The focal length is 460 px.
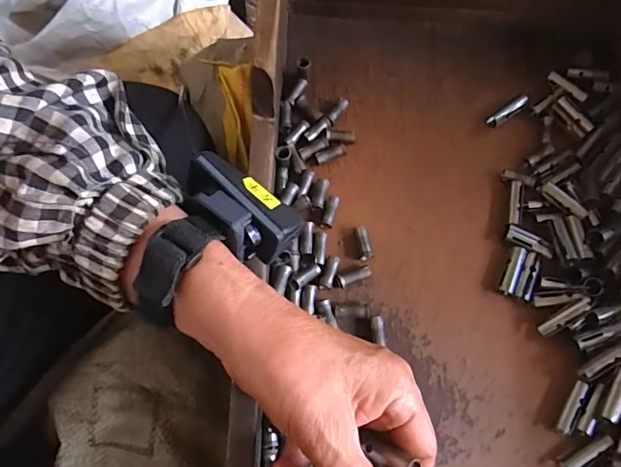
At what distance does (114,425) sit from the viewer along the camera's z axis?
0.30 meters

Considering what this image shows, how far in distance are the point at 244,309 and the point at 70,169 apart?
0.11 meters

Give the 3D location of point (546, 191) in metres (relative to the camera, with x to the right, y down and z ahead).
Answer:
(0.181, -0.032, 0.351)

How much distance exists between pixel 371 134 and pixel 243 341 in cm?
23.5

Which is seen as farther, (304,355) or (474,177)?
(474,177)

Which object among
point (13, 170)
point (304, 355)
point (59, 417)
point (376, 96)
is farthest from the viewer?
point (376, 96)

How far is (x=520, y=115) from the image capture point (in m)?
0.38

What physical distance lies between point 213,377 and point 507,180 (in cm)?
27.2

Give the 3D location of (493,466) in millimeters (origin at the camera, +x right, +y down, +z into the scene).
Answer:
(122, 156, 307)

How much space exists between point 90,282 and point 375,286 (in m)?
0.19

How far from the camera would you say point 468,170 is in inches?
14.75

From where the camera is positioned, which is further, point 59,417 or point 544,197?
point 544,197

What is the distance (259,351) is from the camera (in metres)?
0.21

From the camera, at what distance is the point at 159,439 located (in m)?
0.30

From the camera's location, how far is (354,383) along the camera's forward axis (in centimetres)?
21.0

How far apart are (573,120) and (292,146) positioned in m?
0.23

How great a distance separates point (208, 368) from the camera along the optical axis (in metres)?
0.33

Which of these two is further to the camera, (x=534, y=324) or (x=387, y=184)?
(x=387, y=184)

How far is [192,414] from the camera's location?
0.31 m

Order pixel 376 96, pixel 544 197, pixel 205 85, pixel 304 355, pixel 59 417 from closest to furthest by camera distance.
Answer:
pixel 304 355, pixel 59 417, pixel 544 197, pixel 376 96, pixel 205 85

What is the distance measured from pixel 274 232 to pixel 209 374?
0.14 m

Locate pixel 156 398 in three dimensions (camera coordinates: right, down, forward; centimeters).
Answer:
(-10.5, 11.2, 31.3)

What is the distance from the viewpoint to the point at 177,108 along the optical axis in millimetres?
329
